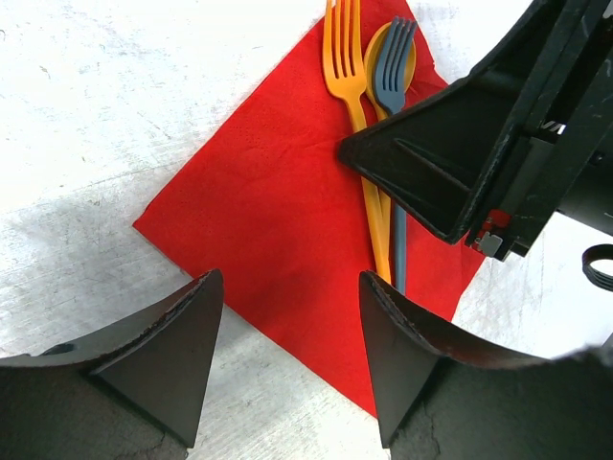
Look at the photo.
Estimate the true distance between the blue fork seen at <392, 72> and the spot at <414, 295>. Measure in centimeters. 13.7
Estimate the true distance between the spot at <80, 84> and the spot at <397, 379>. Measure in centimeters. 15.1
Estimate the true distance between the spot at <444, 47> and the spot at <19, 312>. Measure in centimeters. 28.2
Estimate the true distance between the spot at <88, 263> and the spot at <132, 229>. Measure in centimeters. 2.1
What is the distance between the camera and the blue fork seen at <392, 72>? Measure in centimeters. 21.5
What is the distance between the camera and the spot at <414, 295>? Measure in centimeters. 24.3
